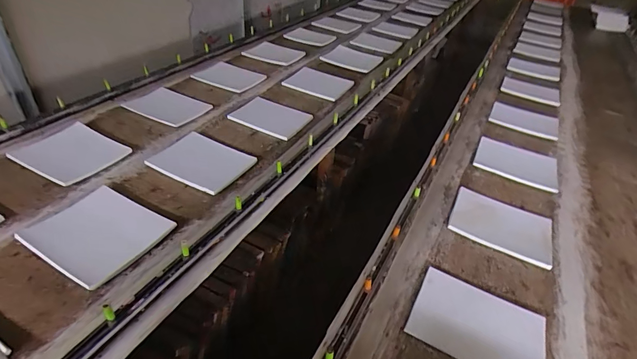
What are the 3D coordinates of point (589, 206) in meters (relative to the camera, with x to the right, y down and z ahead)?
(0.828, 0.081, 1.105)

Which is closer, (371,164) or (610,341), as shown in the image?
(610,341)

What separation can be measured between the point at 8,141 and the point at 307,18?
1492 mm

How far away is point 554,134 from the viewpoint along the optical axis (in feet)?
4.616

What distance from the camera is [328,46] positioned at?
1.834 meters

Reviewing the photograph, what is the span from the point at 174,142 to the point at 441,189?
2.771ft

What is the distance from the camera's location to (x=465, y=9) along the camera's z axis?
2.466 m

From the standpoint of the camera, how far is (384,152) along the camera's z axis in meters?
2.125

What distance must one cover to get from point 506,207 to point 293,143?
0.697m

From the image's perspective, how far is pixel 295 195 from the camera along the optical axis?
1.468 m

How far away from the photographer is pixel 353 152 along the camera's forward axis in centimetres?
208.3

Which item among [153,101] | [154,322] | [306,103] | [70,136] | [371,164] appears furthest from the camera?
[371,164]

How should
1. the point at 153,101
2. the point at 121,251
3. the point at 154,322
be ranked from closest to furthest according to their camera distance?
the point at 154,322 → the point at 121,251 → the point at 153,101

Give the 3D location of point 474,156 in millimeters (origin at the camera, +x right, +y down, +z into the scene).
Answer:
(543, -80, 1255)

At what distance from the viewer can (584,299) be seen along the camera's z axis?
0.848m

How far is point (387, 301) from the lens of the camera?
0.812 m

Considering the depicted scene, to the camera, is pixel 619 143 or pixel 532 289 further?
pixel 619 143

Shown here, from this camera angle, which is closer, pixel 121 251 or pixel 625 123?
pixel 121 251

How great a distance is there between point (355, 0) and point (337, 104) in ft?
4.241

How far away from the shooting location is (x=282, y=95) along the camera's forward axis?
1.458 m

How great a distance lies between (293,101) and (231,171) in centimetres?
50.9

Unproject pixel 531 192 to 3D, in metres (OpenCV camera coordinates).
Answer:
(0.665, 0.042, 1.129)

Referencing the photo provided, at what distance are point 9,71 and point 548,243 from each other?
183.3 cm
